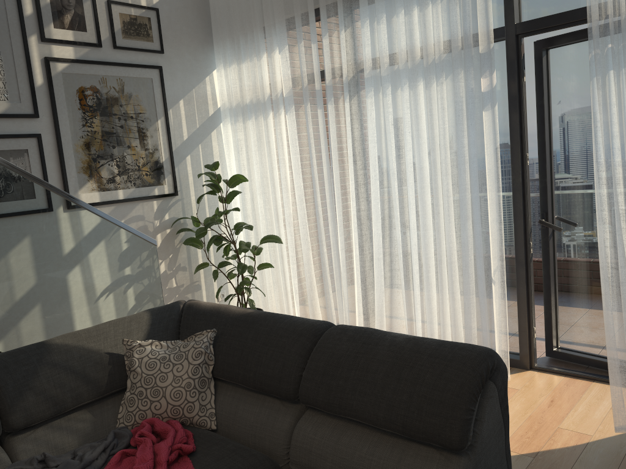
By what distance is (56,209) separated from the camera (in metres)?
2.44

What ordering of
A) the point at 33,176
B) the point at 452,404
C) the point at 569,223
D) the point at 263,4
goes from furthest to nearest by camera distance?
the point at 263,4 → the point at 569,223 → the point at 33,176 → the point at 452,404

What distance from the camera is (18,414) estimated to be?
194 centimetres

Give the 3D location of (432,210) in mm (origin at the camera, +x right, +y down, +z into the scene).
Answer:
(759, -153, 3443)

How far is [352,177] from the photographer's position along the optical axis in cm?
368

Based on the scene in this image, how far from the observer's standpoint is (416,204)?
345 centimetres

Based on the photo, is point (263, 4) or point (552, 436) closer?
point (552, 436)

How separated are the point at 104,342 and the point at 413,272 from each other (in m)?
1.98

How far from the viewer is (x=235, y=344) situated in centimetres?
224

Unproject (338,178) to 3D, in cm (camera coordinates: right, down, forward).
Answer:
(18, -40, 380)

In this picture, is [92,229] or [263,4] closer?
[92,229]

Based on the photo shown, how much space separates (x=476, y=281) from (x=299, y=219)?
4.62 ft

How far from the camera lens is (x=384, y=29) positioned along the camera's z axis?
3.34 metres

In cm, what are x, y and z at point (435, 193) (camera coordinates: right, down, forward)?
(74, -25, 328)

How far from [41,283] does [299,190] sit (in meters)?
2.06

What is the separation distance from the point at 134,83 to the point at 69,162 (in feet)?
2.57

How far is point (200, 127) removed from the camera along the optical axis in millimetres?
4421

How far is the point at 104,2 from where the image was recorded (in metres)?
3.79

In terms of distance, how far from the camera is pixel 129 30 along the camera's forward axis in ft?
12.9

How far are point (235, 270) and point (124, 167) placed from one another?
4.39 feet

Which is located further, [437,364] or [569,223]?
[569,223]

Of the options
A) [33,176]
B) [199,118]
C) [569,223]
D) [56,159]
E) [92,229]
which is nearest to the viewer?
[33,176]

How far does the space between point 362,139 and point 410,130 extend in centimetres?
42
